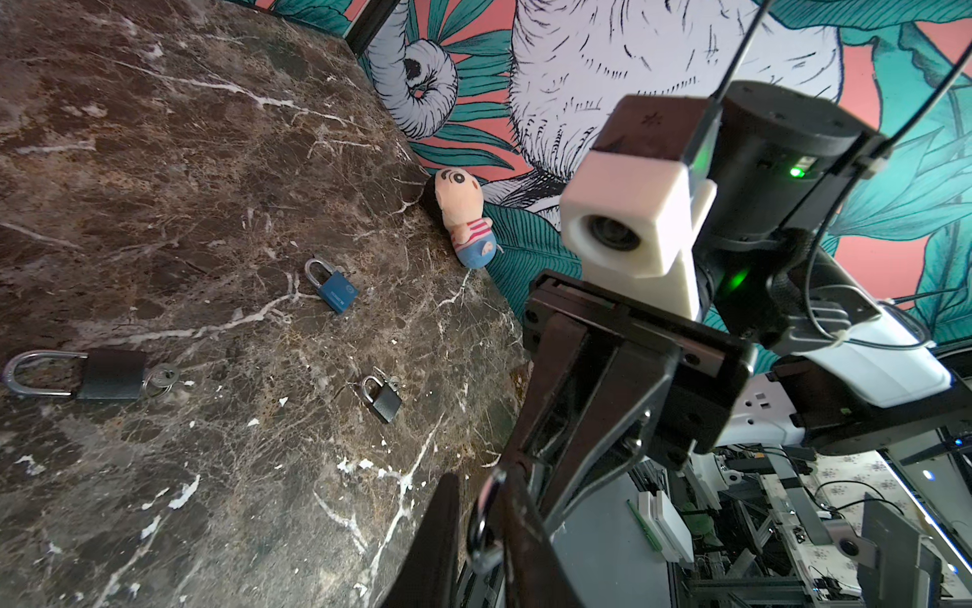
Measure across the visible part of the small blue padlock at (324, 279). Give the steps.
Actual size ≈ 6.6 cm
Opposite edges: (306, 262), (350, 304)
Apparent size = √((350 - 306)² + (304 - 262)²) = 61 px
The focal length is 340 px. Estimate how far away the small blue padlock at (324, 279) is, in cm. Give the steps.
Depth = focal length × actual size / apparent size = 340 × 6.6 / 61 = 36.8 cm
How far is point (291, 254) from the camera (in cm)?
37.6
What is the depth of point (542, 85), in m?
0.621
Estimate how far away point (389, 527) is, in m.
0.334
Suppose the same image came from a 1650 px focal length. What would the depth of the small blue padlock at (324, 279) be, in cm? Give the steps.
Depth = focal length × actual size / apparent size = 1650 × 6.6 / 61 = 178.5 cm
